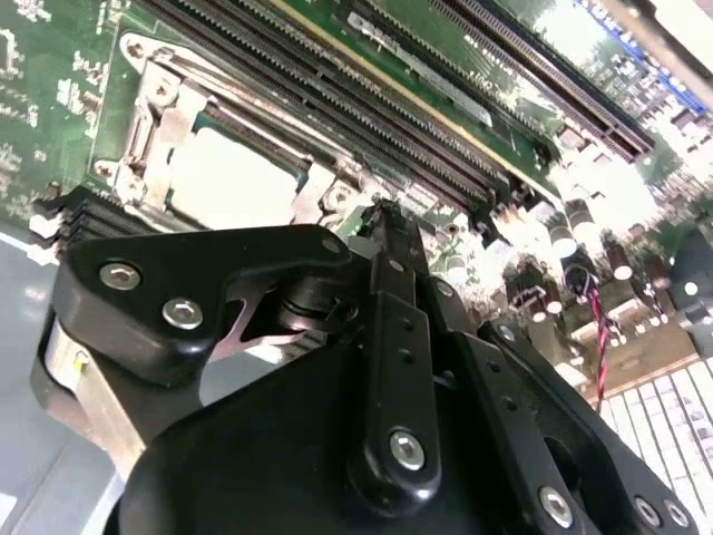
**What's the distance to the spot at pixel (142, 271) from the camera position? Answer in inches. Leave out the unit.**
3.1

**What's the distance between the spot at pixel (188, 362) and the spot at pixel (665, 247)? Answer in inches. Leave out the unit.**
6.9

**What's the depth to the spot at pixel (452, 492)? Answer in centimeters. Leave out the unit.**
7.0

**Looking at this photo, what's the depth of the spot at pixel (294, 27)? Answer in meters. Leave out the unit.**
0.128

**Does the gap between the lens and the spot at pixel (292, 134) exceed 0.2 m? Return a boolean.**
false

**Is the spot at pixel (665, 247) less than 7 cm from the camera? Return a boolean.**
false

